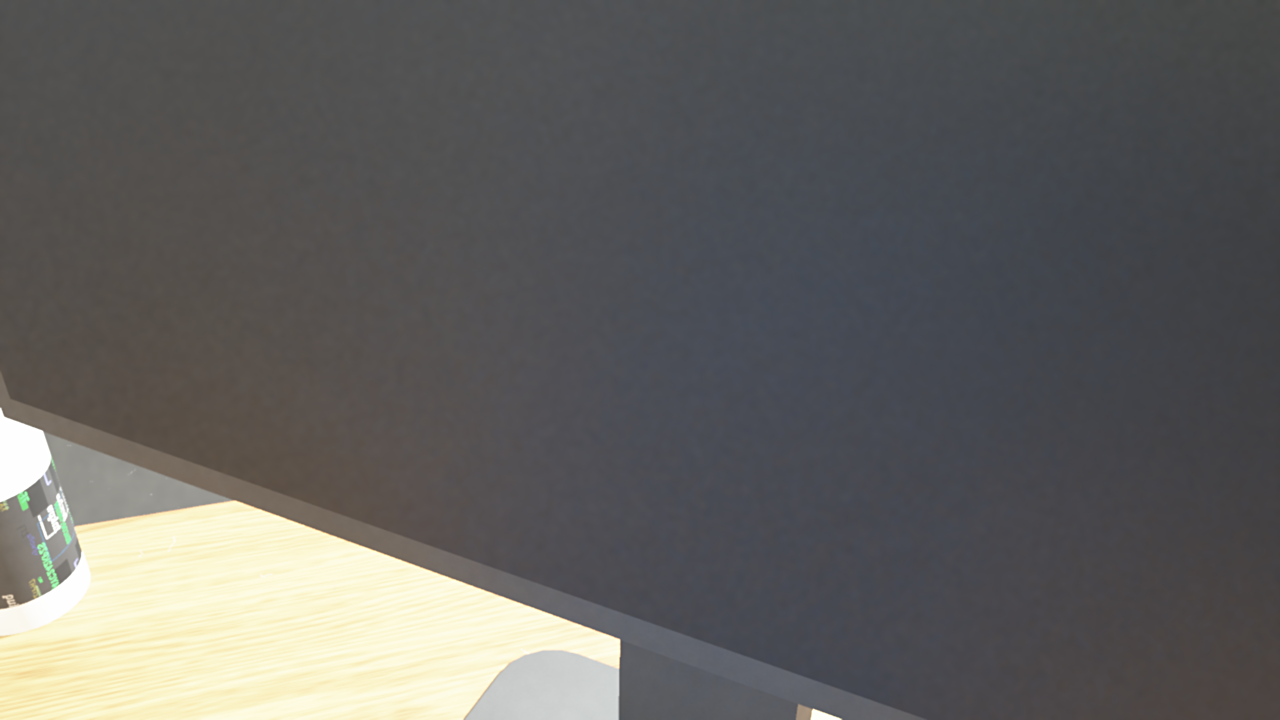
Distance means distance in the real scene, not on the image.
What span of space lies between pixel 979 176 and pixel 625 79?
7.2 centimetres

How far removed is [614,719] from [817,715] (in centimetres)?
8.6

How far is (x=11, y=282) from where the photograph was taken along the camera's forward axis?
1.085 feet

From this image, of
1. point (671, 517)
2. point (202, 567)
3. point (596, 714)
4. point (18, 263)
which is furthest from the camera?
point (202, 567)

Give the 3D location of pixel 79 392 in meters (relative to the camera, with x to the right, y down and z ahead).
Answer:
(-0.191, 0.011, 0.343)

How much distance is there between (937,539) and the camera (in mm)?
223

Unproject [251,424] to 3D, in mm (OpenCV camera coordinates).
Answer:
(-120, 20, 310)

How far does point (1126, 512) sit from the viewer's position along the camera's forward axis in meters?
0.201

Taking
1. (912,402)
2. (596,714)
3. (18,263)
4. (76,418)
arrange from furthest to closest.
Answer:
1. (596,714)
2. (76,418)
3. (18,263)
4. (912,402)

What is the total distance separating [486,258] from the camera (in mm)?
241

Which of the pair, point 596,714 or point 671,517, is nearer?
point 671,517

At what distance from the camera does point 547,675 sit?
421 millimetres

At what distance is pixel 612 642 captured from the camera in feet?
1.481

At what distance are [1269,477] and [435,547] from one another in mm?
213

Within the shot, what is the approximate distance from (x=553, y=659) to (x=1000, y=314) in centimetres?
29.2

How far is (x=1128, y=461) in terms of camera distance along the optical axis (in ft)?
0.642

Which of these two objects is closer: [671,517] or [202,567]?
[671,517]

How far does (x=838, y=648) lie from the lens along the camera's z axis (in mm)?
250

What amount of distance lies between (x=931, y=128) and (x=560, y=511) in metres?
0.141

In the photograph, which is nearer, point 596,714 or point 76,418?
point 76,418

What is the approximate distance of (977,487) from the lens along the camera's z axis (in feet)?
0.697

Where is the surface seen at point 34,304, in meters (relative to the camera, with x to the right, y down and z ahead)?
(-0.199, -0.018, 0.331)

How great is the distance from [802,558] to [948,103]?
11.3 cm
